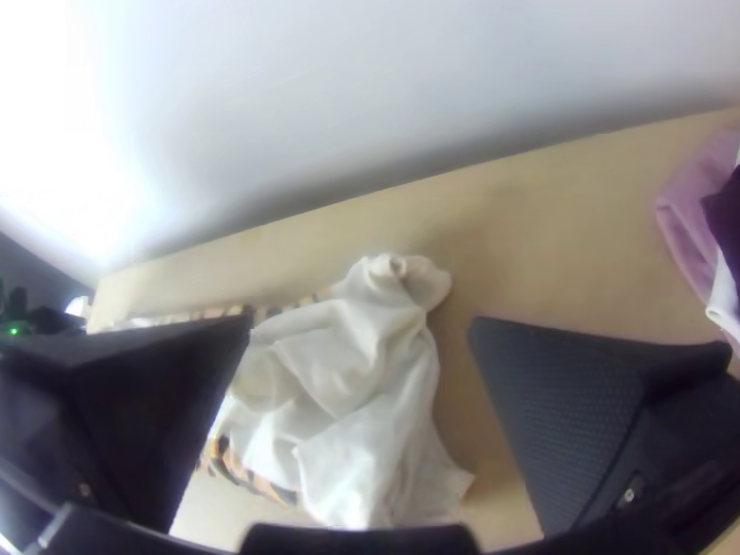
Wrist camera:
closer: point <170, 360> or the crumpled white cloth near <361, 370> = point <170, 360>
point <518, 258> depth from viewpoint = 255 mm
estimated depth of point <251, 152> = 467 mm
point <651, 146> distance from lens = 222 mm
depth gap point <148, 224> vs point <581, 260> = 466 mm
